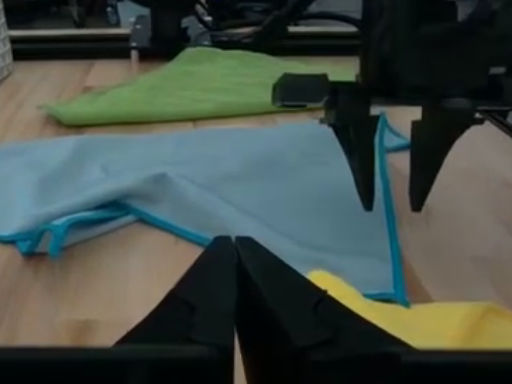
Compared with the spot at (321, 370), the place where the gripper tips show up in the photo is higher.
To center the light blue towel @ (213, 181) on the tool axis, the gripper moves 0.1 centimetres right and 8.0 centimetres down.
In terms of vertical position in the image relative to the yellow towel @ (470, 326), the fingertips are further up.
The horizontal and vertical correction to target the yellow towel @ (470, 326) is 14.7 centimetres right and 11.2 centimetres down.
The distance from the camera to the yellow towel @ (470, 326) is 26.3 centimetres.
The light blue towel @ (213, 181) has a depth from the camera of 40.4 centimetres.
